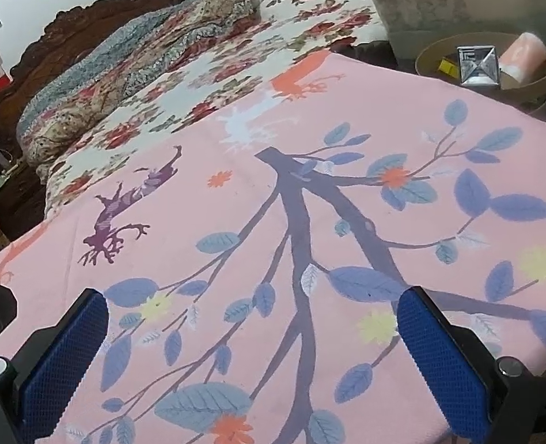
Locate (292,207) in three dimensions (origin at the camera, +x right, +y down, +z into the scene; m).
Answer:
(0.018, -0.013, 0.321)

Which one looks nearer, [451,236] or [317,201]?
[451,236]

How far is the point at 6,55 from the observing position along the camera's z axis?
65.49 inches

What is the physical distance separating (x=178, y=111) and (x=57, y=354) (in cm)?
96.8

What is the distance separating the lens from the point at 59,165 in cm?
116.0

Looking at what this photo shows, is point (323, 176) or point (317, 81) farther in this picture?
point (317, 81)

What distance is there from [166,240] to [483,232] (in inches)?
11.66

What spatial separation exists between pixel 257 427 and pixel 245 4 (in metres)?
1.68

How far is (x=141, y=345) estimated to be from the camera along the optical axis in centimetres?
26.5

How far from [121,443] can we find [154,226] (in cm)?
24.6

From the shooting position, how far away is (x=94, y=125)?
1.34 m

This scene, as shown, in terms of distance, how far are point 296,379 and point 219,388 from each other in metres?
0.05

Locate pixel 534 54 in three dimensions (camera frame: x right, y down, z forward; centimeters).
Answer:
(36.0, -21.6, 34.6)

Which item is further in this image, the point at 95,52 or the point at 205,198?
the point at 95,52

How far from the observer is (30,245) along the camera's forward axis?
0.53 metres

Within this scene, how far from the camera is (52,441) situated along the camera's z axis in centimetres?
21.4

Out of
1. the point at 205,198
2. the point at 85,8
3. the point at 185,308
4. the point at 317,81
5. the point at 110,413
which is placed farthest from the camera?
the point at 85,8

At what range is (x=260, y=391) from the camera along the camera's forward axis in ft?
0.67

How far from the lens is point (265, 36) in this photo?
47.61 inches

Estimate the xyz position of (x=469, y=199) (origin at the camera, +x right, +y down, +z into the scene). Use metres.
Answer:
(0.152, -0.015, 0.244)

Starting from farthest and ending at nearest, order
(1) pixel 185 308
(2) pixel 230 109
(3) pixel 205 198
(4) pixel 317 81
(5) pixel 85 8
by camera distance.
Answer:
(5) pixel 85 8 → (2) pixel 230 109 → (4) pixel 317 81 → (3) pixel 205 198 → (1) pixel 185 308

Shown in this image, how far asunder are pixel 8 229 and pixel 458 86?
226.4cm

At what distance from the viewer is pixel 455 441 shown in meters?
0.14
